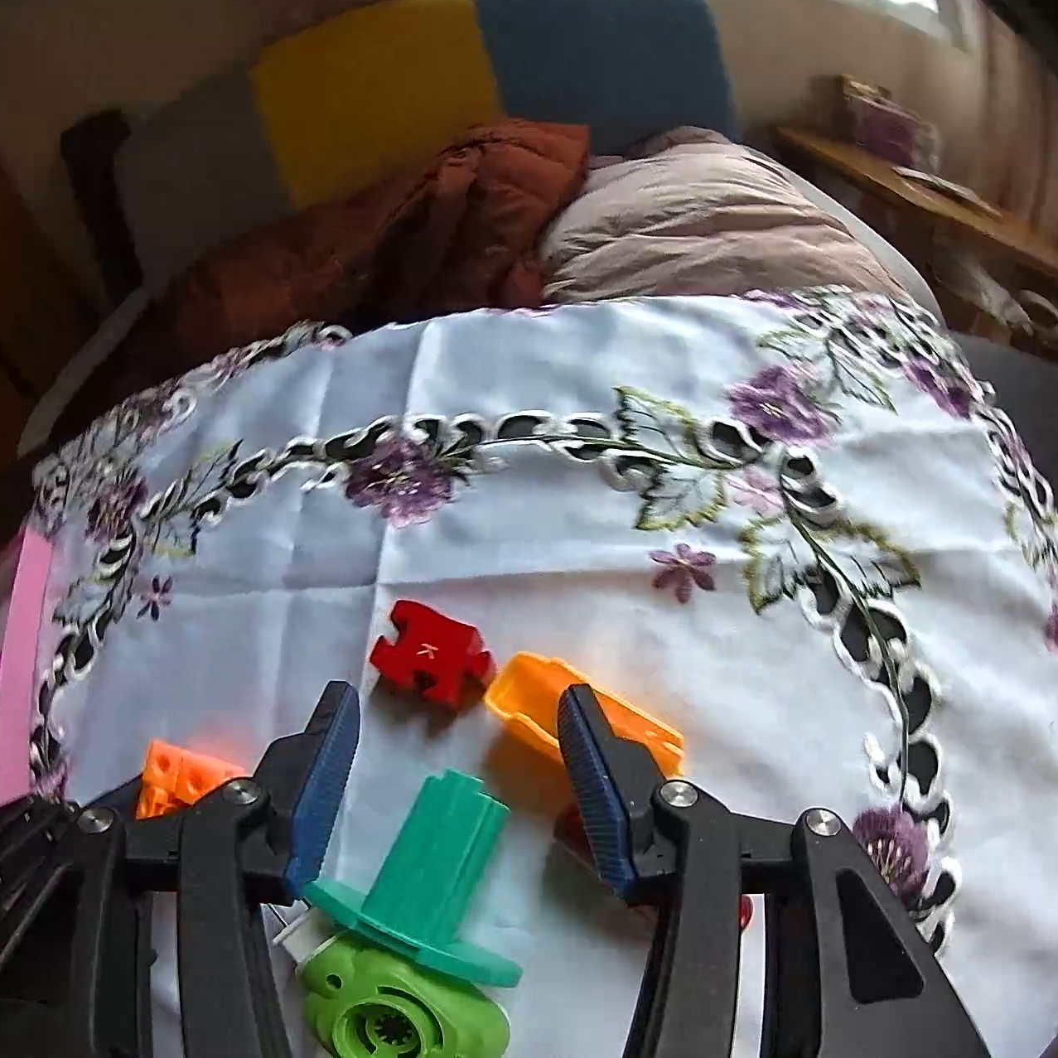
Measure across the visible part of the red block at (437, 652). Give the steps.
Actual size ≈ 3.0 cm
Endpoints: (419, 692), (452, 620)
Apparent size = √((452 − 419)² + (692 − 620)²) = 79 px
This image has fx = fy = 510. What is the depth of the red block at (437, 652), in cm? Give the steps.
Distance from the camera = focal length × actual size ÷ apparent size = 510 × 3.0 ÷ 79 = 19.4 cm
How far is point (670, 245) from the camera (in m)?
0.359
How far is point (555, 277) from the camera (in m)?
0.441
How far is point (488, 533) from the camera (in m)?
0.227
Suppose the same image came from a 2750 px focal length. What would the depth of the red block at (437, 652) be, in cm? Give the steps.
Distance from the camera = focal length × actual size ÷ apparent size = 2750 × 3.0 ÷ 79 = 104.4 cm
